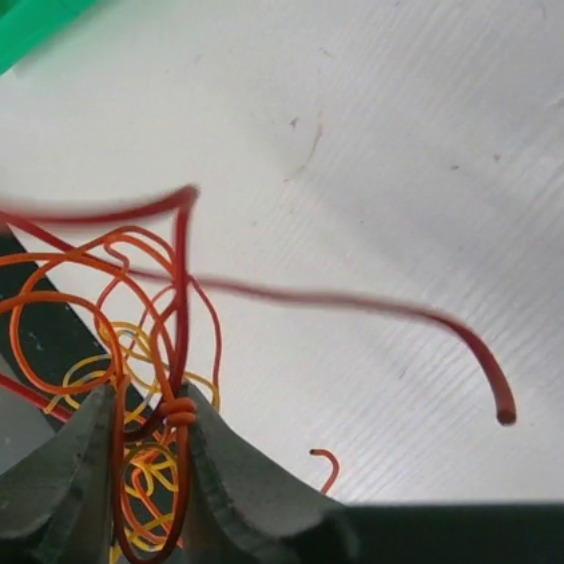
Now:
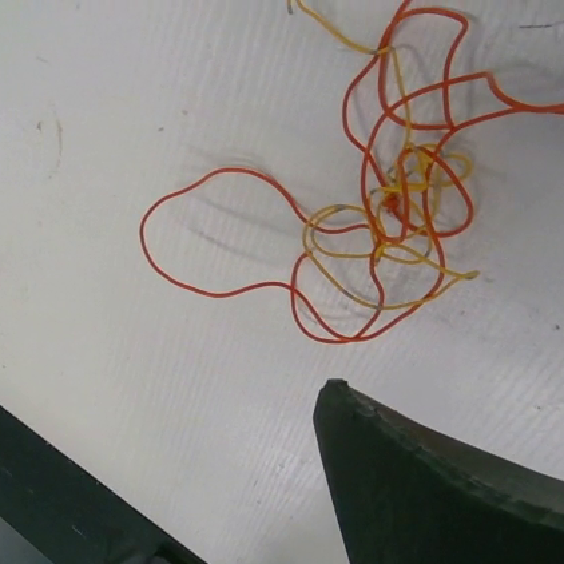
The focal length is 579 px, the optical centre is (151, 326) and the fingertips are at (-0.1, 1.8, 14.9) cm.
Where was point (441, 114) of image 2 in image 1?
out of view
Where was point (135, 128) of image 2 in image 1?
[418, 156]
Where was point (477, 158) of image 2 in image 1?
out of view
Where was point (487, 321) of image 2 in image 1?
out of view
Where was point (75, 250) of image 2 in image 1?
[286, 264]
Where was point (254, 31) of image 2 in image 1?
out of view
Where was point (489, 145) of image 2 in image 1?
out of view
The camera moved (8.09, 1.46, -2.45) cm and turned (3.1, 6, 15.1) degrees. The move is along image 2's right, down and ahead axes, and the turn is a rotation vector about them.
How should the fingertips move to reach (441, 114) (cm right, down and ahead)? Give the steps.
Same point in image 1: out of view, so can't triangulate
Estimated depth ≈ 22.1 cm
Right of the camera ≈ 11.2 cm
Down from the camera ≈ -8.2 cm
From the fingertips = (right, down, depth) - fingertips = (11.2, -8.2, 22.1) - (-0.1, 1.8, 14.9) = (11.3, -10.0, 7.2) cm
Between the fingers? no
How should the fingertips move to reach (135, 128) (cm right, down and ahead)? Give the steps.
Same point in image 1: (418, 156)
Lens distortion: small
Without the rotation = (418, 156) rotated by (-3.1, -6, -15.1) degrees = (299, 143)
Shift in x = 299 - 135 = 164 px
Pixels from centre = 299 - 151 = 148 px
Depth = (focal length · move right - pixels from centre · move ahead) / shift = (579 · 8.09 - 148 · (-2.45)) / 164 = (4684.11 - (-362.6)) / 164 = 5046.71 / 164 = 30.8 cm
Right of the camera = (x - centre x) · depth / focal length = (135 - 151) · 30.8 / 579 = -0.9 cm
Down from the camera = (y - centre y) · depth / focal length = (128 - 326) · 30.8 / 579 = -10.5 cm
From the fingertips = (right, down, depth) - fingertips = (-0.9, -10.5, 30.8) - (-0.1, 1.8, 14.9) = (-0.8, -12.3, 15.9) cm
Between the fingers? no
